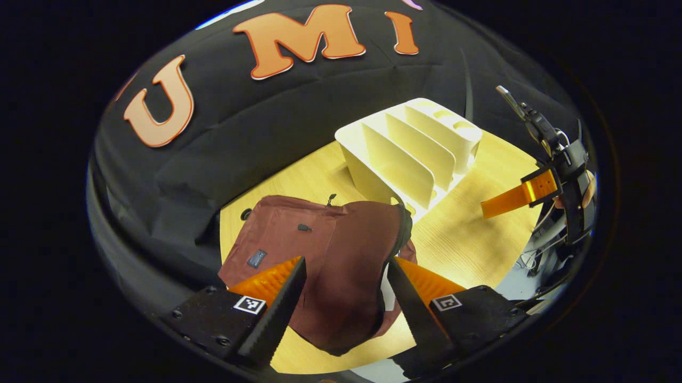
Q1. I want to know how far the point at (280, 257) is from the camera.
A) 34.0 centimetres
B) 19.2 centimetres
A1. A

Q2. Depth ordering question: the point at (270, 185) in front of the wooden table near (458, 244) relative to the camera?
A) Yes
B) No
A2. B

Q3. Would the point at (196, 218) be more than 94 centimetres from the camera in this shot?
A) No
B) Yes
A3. A

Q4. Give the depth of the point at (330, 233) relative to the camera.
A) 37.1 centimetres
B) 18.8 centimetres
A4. A

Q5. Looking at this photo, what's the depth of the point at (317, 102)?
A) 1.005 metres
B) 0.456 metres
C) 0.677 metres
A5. B

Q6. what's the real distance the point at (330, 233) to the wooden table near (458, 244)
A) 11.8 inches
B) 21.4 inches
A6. A

